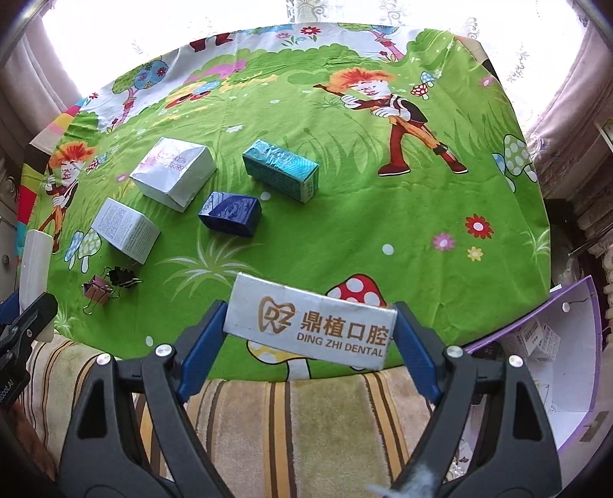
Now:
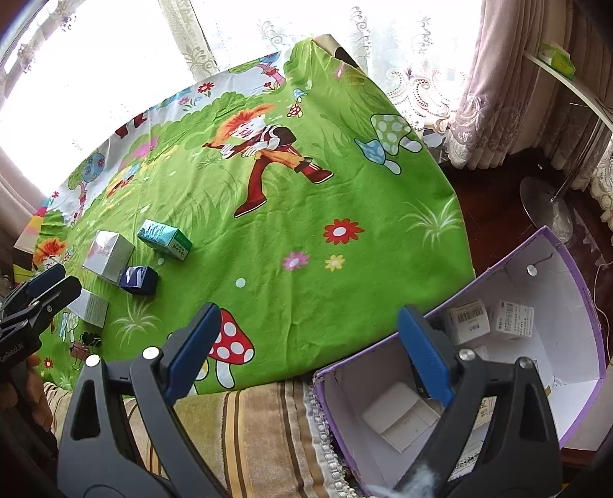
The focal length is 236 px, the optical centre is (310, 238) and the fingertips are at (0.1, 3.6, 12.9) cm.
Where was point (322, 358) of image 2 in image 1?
[458, 342]
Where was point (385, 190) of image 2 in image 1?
[510, 204]
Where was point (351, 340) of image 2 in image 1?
[480, 328]
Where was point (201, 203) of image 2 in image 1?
[327, 145]
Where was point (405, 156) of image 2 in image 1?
[523, 180]
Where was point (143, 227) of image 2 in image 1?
[254, 148]
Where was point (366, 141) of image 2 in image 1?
[491, 152]
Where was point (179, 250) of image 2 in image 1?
[309, 191]
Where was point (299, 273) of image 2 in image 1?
[448, 255]
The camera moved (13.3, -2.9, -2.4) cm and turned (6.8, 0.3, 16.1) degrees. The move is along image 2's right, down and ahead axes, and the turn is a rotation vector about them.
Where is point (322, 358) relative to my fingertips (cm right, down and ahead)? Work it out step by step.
Same point in image 1: (458, 342)
Lens distortion: too large to triangulate
Depth by eye ≈ 16.7 cm
Right of the camera ≈ 0.9 cm
Down from the camera ≈ 9.4 cm
Offset = (right, down, depth) − fingertips = (0.9, 9.4, 16.7) − (0.1, 3.6, 12.9) = (0.8, 5.8, 3.8) cm
Would closing now pinch that exact spot? no
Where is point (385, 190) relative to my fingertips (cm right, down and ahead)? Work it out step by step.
Same point in image 1: (510, 204)
Lens distortion: too large to triangulate
Depth by eye ≈ 22.3 cm
Right of the camera ≈ 7.5 cm
Down from the camera ≈ -4.7 cm
Offset = (right, down, depth) − fingertips = (7.5, -4.7, 22.3) − (0.1, 3.6, 12.9) = (7.4, -8.3, 9.4) cm
Would closing now pinch that exact spot? no
